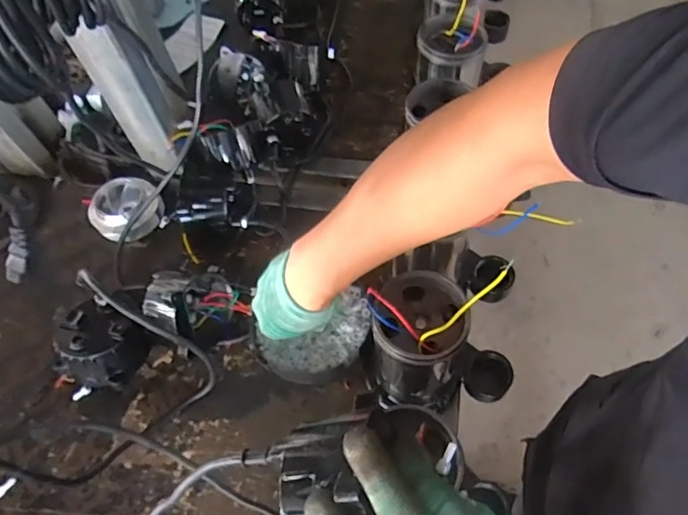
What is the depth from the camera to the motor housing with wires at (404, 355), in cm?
54.2
